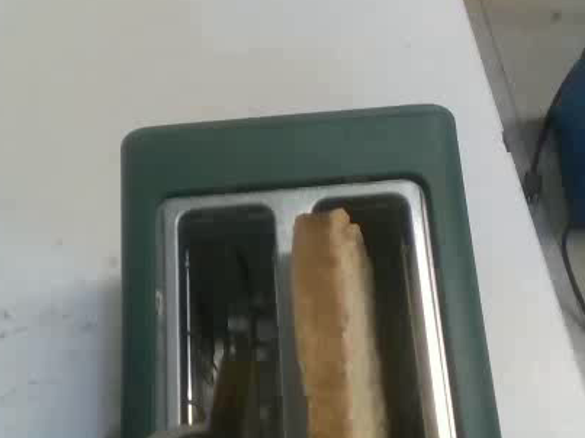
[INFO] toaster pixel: (283, 151)
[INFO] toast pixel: (343, 353)
